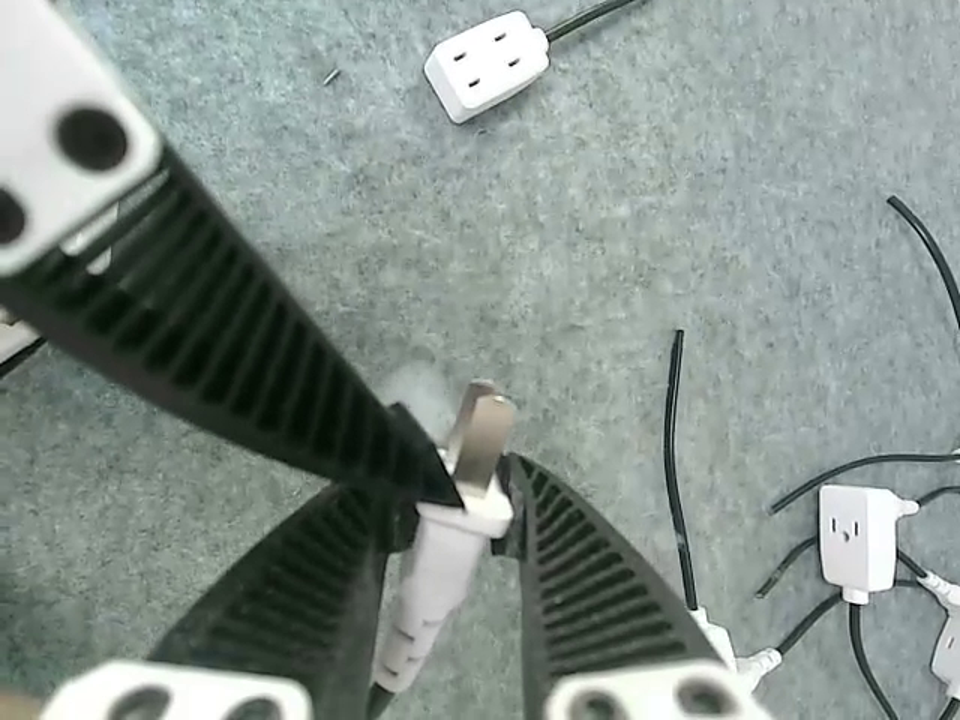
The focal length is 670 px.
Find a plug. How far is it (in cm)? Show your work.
Pixel: (477, 68)
Opposite edges: (435, 91), (543, 34)
Apparent span = √((543 − 435)² + (91 − 34)²) = 122 px
Actual span ≈ 5.8 cm
Distance from the camera = focal length × actual span ÷ apparent span = 670 × 5.8 ÷ 122 = 31.9 cm
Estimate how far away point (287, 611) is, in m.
0.088
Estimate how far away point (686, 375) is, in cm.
34.2
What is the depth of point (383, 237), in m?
0.294
